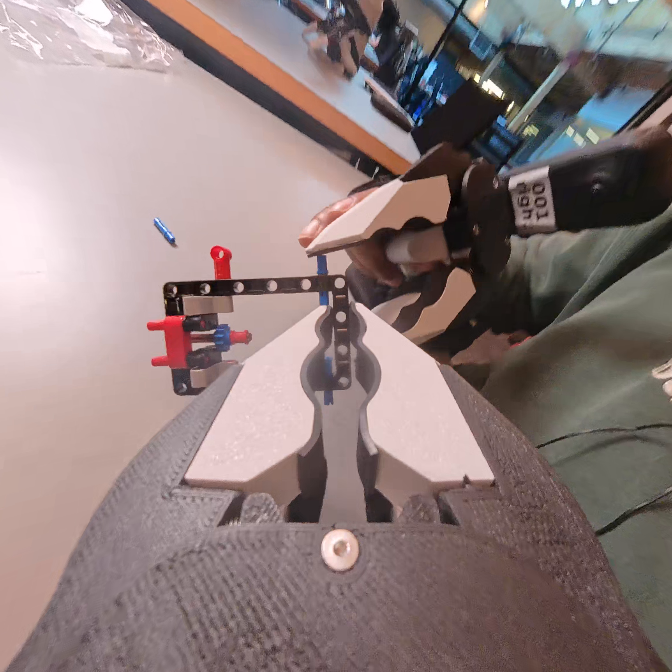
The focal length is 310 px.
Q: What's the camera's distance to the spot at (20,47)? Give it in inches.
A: About 11.6 inches.
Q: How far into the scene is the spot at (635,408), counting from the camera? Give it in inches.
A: Roughly 7.2 inches.
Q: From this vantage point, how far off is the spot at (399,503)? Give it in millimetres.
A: The depth is 72 millimetres.
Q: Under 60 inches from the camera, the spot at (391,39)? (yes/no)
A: No.
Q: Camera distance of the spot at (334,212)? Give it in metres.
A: About 0.179 metres from the camera.
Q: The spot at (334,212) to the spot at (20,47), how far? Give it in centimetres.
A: That's roughly 36.9 centimetres.
